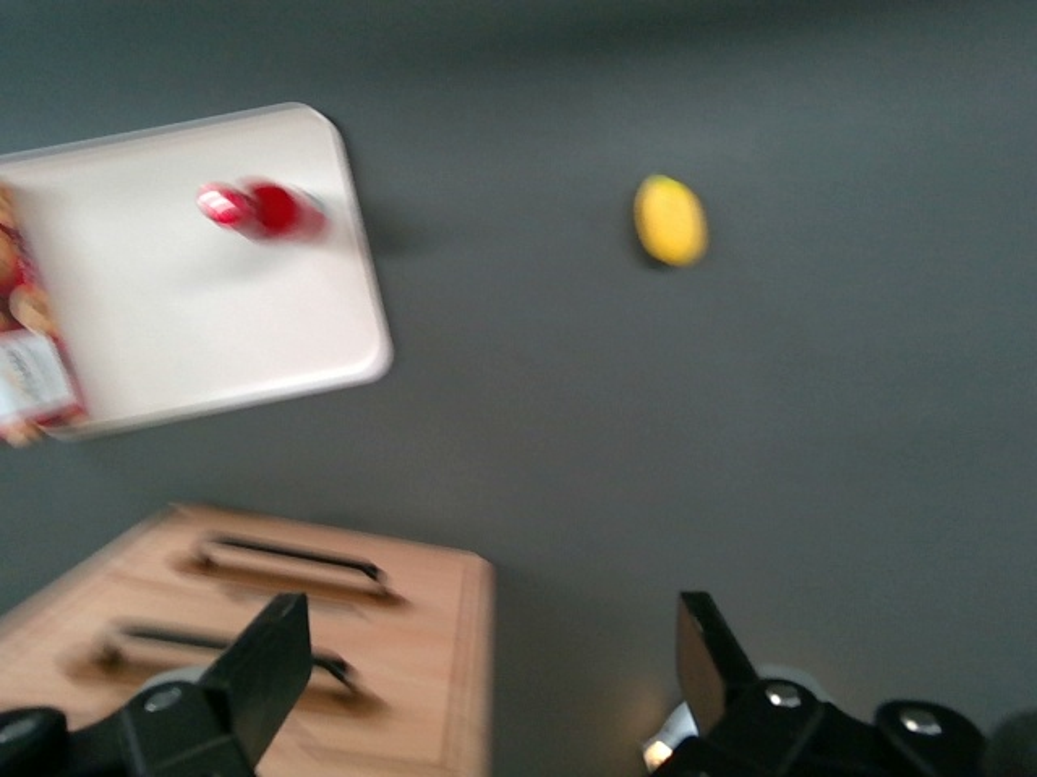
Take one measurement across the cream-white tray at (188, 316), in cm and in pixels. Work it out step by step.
Actual size ~ 31.0 cm
Edge pixels: (50, 295), (363, 234)
Size in the image = sqrt((363 - 50)**2 + (295 - 234)**2) = 319 px
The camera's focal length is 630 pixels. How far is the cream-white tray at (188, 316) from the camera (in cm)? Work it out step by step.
Depth = focal length * actual size / size in the image = 630 * 31.0 / 319 = 61.2 cm
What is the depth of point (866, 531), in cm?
70.3
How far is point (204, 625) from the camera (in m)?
0.451
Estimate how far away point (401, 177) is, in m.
0.604
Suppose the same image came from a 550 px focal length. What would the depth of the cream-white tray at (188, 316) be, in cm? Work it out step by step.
Depth = focal length * actual size / size in the image = 550 * 31.0 / 319 = 53.4 cm
